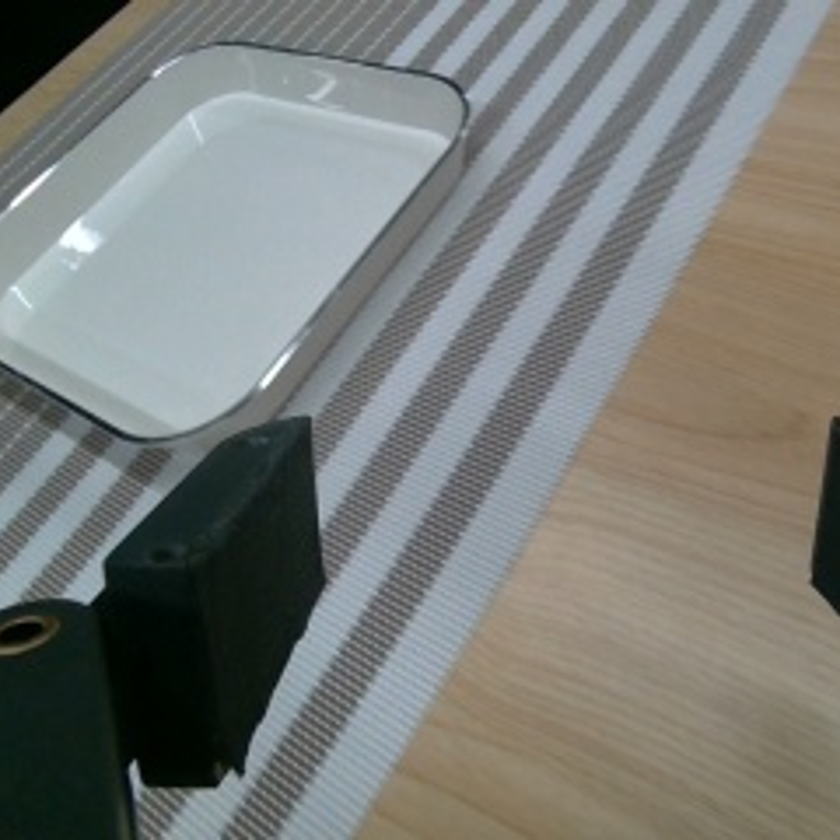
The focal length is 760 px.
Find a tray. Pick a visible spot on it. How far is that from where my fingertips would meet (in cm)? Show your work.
Where the fingertips would meet: at (566, 463), depth ≈ 11.2 cm
Tray: at (169, 271), depth ≈ 25.7 cm
Ahead = object depth − fingertip depth = 25.7 − 11.2 = 14.5 cm
Right of the fingertips ≈ -12.3 cm
Down from the fingertips ≈ -5.7 cm
Straight-line distance = √(ahead² + right² + down²) = √(14.5² + (-12.3)² + (-5.7)²) = 19.9 cm
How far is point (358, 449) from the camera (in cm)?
19.9
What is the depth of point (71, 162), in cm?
27.5
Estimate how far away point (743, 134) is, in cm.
22.8
